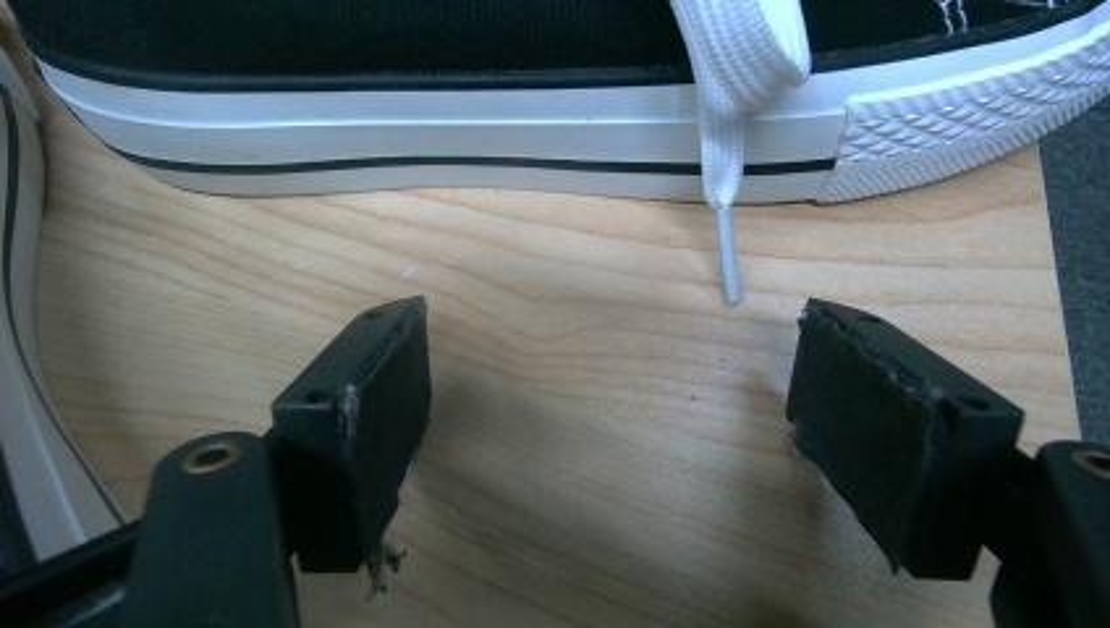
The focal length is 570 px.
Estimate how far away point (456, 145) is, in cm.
11.8
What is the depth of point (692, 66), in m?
0.094
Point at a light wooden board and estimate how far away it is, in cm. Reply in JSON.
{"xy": [619, 503], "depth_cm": 10.2}
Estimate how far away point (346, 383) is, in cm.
6.7
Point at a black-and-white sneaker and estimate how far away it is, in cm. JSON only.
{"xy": [276, 98], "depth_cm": 10.6}
